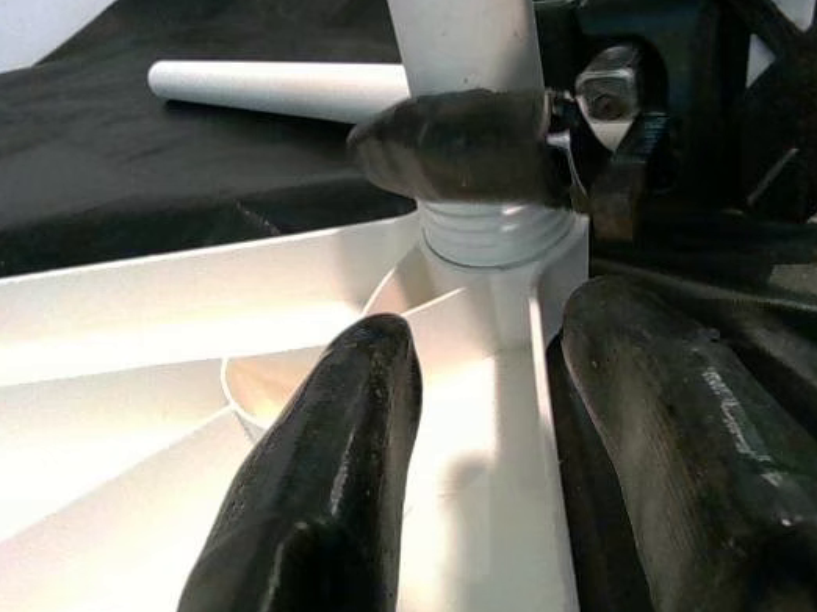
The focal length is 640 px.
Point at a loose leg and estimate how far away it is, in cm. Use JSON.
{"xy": [277, 90], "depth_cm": 35.6}
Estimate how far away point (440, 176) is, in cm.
14.5
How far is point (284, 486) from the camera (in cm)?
6.1
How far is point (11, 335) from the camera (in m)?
0.237
